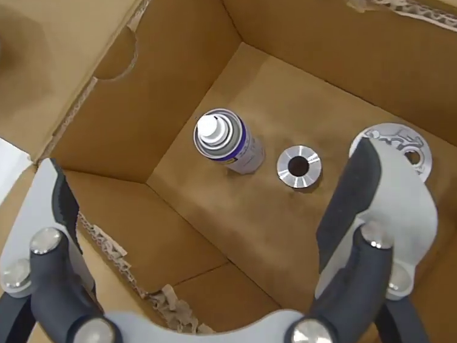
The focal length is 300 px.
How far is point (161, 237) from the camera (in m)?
0.266
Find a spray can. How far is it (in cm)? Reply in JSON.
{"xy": [221, 136], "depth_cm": 22.6}
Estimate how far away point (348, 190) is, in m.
0.092
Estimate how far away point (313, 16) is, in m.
0.221
